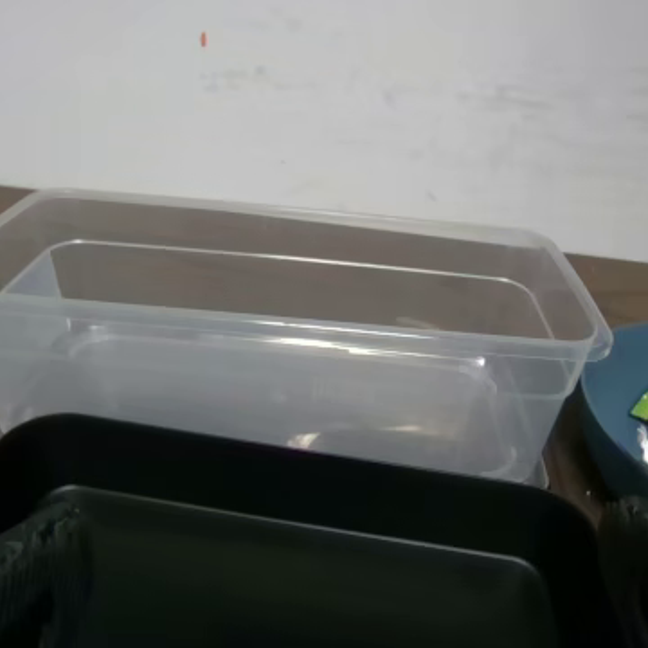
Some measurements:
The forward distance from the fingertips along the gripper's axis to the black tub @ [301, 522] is fifteen centimetres.
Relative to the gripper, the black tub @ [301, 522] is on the left.
